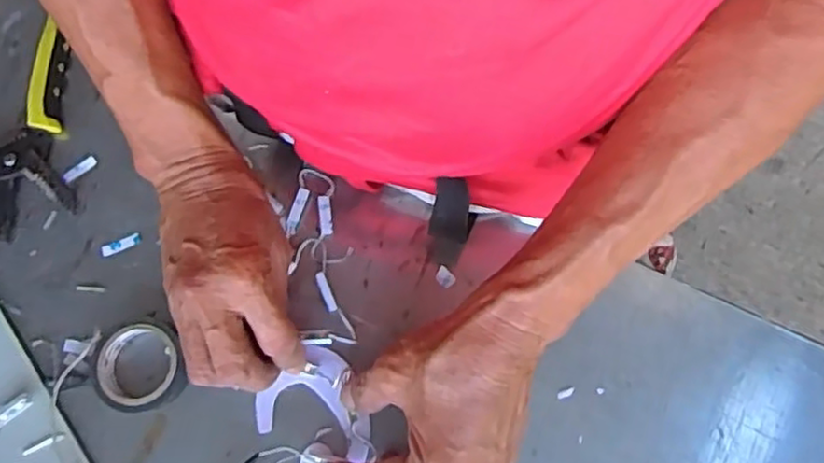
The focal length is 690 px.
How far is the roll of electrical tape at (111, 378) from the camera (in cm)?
43.2
